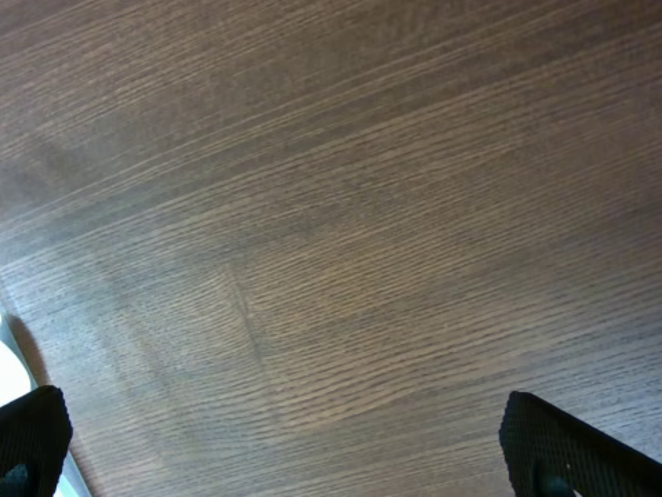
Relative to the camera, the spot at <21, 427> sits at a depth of 3 inches.
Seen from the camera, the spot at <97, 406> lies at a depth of 10 inches.
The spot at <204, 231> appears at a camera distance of 10 inches.
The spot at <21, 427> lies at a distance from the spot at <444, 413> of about 8 inches.
